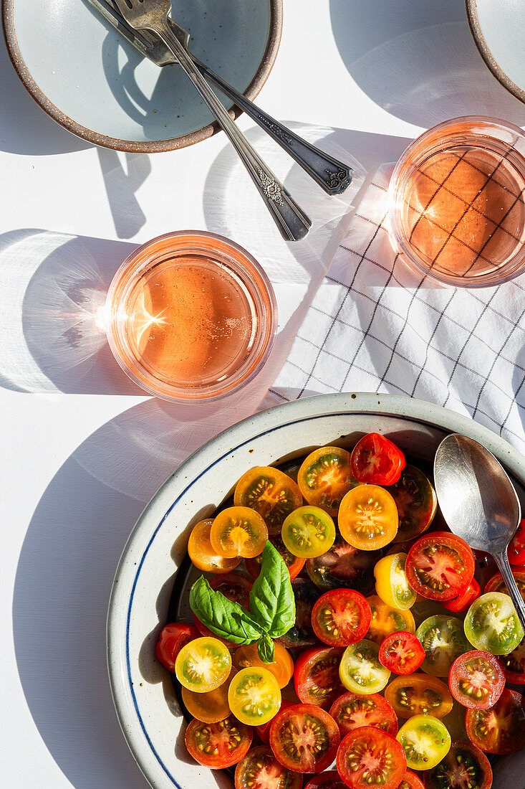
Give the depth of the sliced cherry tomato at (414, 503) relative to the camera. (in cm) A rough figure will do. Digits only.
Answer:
51
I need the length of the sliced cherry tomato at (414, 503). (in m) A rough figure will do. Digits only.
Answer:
0.04
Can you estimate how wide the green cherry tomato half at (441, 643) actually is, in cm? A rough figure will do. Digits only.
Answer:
3
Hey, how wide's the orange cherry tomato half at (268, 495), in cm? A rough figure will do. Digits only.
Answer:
3
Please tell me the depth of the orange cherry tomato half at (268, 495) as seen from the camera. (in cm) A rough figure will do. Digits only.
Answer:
50
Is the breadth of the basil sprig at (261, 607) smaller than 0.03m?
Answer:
no
